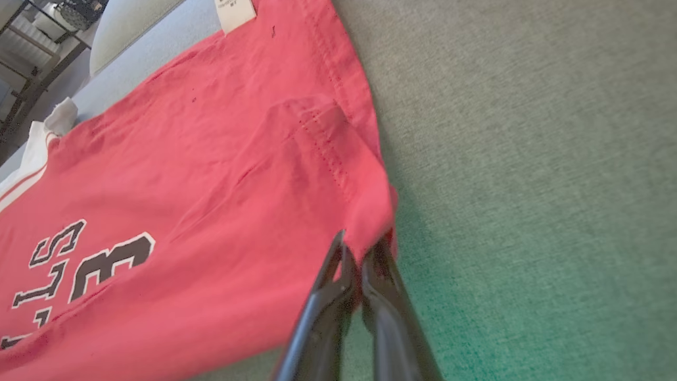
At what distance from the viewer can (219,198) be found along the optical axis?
0.161 m

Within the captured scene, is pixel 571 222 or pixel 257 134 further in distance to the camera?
pixel 257 134

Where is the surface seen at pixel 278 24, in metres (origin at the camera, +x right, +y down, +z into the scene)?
(-0.036, -0.100, 0.205)

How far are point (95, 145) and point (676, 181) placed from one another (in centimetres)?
34.7

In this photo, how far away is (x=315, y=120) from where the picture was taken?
138mm

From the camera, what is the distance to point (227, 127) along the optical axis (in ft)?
0.637

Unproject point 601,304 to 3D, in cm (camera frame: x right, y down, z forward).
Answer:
(8.1, 3.5, 9.1)

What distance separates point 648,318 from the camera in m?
0.085

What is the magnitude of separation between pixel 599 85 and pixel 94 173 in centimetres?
31.4

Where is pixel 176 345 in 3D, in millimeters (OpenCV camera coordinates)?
(-69, 66, 135)

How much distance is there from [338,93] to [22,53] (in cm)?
360.3

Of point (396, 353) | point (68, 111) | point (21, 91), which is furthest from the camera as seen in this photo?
point (21, 91)

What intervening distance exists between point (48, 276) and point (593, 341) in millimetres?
314

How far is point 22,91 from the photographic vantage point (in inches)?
96.15

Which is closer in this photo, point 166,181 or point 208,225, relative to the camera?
point 208,225

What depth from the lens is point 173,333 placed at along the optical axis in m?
0.138

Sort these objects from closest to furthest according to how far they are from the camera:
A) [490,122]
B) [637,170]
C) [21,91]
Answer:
[637,170] → [490,122] → [21,91]

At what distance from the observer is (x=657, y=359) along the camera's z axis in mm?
81

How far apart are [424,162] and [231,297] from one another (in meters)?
0.099

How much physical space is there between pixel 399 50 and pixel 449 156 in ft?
0.214

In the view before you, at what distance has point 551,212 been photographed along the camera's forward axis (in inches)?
4.14

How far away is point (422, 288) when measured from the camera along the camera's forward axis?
0.116 meters

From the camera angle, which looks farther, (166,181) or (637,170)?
(166,181)
